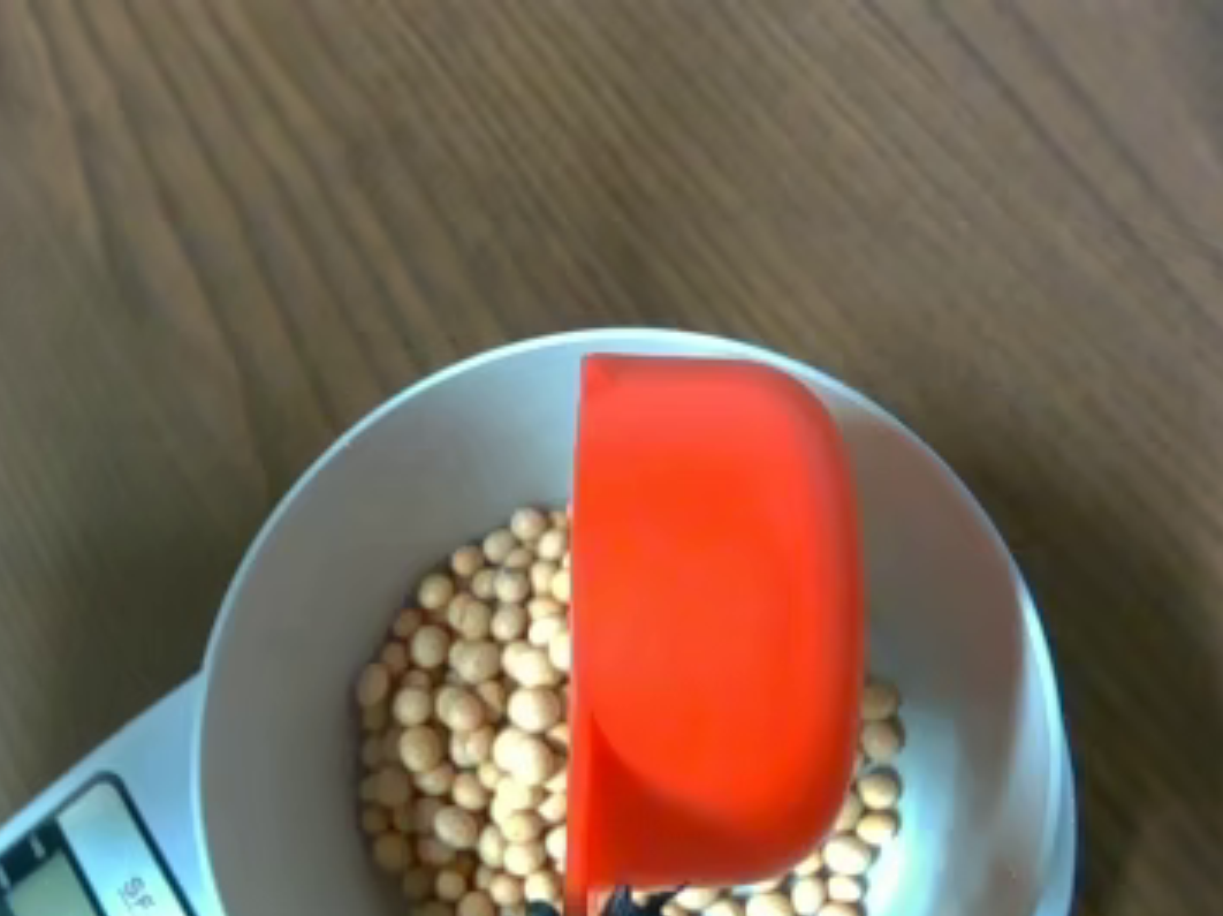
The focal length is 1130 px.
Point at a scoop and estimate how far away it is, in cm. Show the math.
Pixel: (716, 513)
Edges: (713, 881), (720, 359)
Apparent size = √((720 - 713)² + (881 - 359)²) = 522 px
Physical size ≈ 5.0 cm
Distance = focal length · physical size / apparent size = 1130 · 5.0 / 522 = 10.8 cm
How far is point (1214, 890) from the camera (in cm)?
21.1
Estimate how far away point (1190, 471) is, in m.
0.23
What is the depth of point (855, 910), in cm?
17.9
